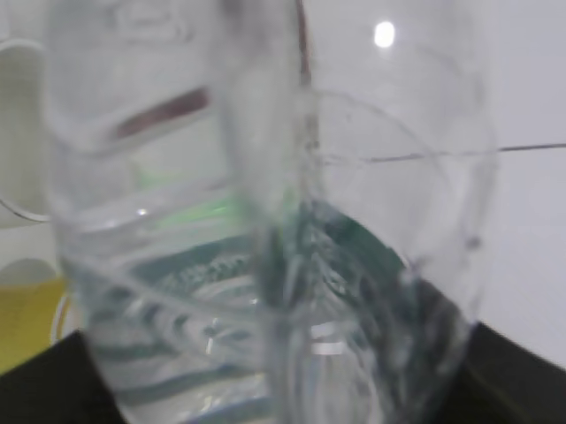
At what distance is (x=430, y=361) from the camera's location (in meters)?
0.074

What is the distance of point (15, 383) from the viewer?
6.4cm

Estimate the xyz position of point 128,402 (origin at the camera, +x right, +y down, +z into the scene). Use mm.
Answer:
(-25, 33, 69)

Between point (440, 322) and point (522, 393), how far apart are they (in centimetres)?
2.5

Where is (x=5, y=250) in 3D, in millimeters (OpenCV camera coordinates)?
(-157, 31, 246)

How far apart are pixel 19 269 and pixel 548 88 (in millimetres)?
363

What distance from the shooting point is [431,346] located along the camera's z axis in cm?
7.7

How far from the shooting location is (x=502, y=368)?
0.068m

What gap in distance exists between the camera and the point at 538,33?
1.028 feet

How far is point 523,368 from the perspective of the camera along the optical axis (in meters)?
0.068

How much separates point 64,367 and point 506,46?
347 millimetres

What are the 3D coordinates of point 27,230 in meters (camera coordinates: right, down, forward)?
(-0.153, 0.021, 0.260)

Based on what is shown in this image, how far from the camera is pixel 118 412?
6.5cm

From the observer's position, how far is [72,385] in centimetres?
6.4

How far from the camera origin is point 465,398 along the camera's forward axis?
2.39 inches
